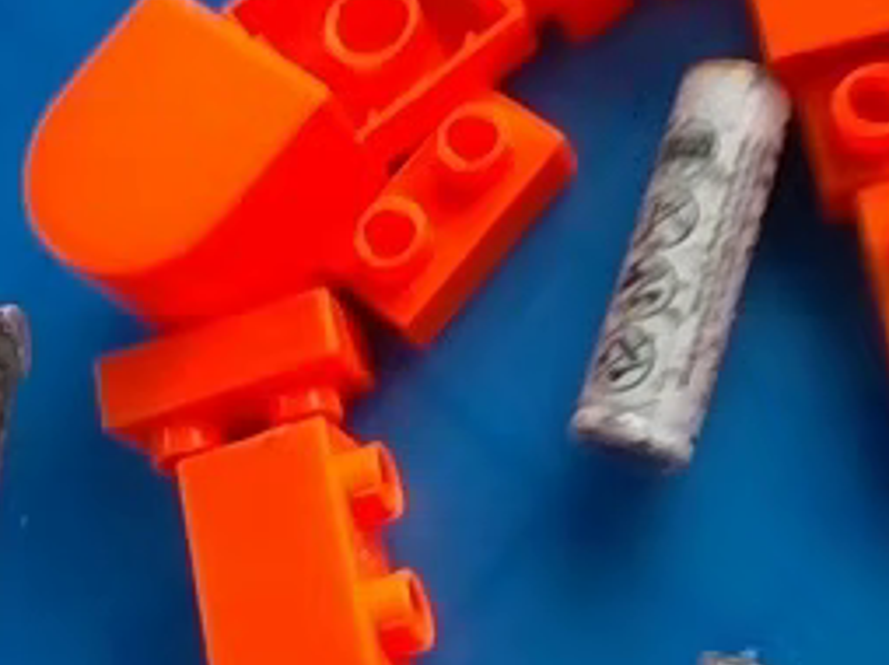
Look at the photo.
The estimated width of the batteries seen at [677, 264] is 1.3 cm.
Measured along its longest side, the batteries seen at [677, 264] is about 4.8 cm.
